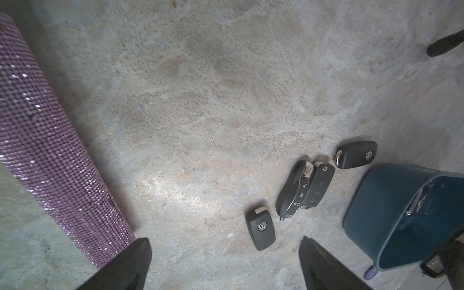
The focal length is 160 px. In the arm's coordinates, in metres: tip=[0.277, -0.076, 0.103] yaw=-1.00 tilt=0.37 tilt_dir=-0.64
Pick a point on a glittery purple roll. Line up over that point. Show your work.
Glittery purple roll: pixel (50, 150)
Where the gripper would land: (197, 173)
Gap right in the picture ≈ -0.096 m
Gap up in the picture ≈ 0.046 m
Picture right, in the arm's axes = (cos(yaw), sin(yaw)) = (cos(-1.00), sin(-1.00)) = (0.540, -0.841)
Picture up, in the arm's axes = (-sin(yaw), cos(yaw)) = (0.841, 0.540)
Move = gap right × picture right + gap up × picture up = -0.096 × (0.540, -0.841) + 0.046 × (0.841, 0.540) = (-0.013, 0.106) m
Target = tip + move = (0.277, -0.076) + (-0.013, 0.106) = (0.264, 0.030) m
Distance to move = √((-0.013)² + 0.106²) = 0.107 m
Lined up already (within 0.02 m)? 0.107 ≥ 0.02, so no
